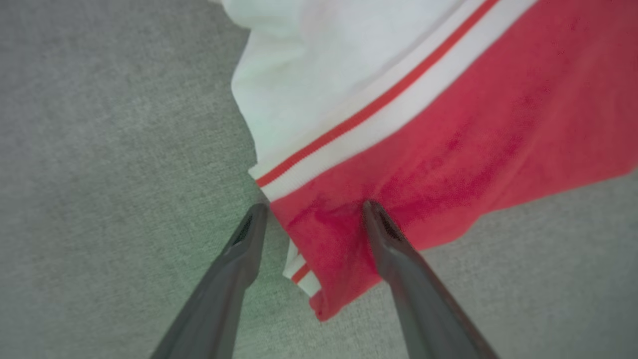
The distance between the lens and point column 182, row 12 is 96 millimeters.
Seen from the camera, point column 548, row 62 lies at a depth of 101 millimeters.
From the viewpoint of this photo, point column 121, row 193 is 104 millimeters away.
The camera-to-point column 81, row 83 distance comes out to 100 millimeters.
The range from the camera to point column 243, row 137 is 100 millimeters.
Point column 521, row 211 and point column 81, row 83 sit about 206 millimeters from each other.
